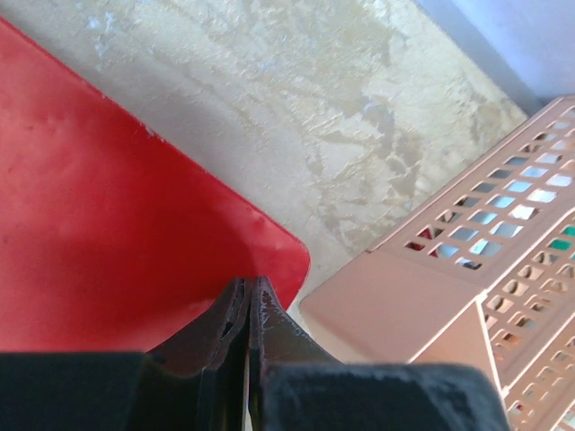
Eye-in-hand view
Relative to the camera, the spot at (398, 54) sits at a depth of 262 millimeters.
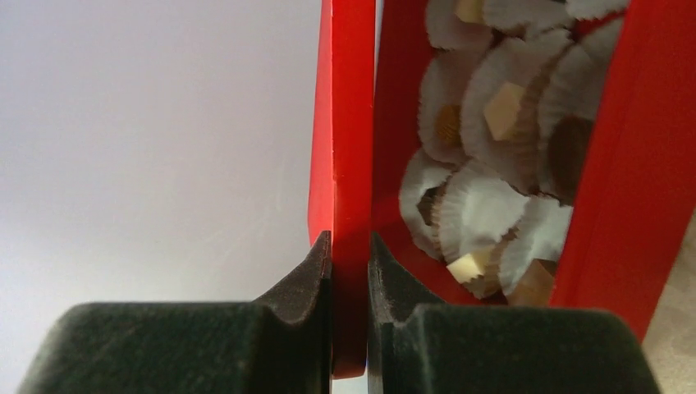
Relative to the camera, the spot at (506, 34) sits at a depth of 222 millimeters.
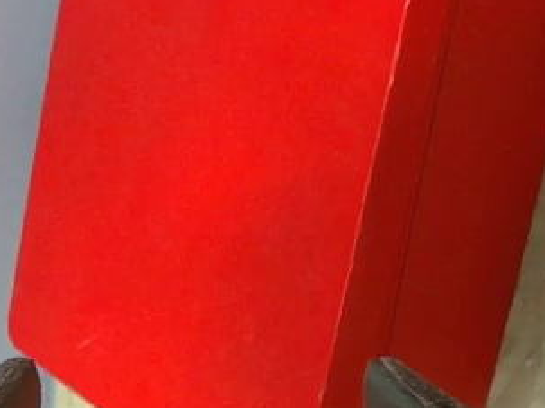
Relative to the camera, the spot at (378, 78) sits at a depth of 204 millimeters.
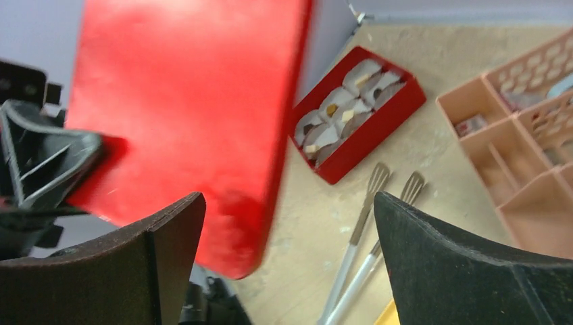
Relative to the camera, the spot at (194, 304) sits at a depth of 498 millimeters.
